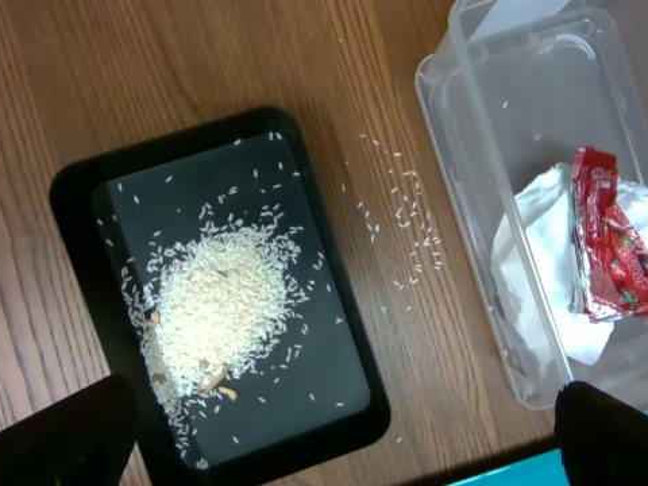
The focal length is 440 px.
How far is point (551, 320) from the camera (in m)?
0.288
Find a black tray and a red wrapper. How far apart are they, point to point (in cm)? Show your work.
Black tray: pixel (92, 176), depth ≈ 33.3 cm
Red wrapper: pixel (612, 236), depth ≈ 33.2 cm
Difference across the image ≈ 39.9 cm
Depth difference = 33.3 − 33.2 = 0.1 cm
Total distance = √(difference across the image² + depth difference²) = √(39.9² + 0.1²) = 39.9 cm
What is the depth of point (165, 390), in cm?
35.6
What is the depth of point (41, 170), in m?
0.346
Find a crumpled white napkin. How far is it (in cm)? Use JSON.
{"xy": [552, 250], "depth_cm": 34.8}
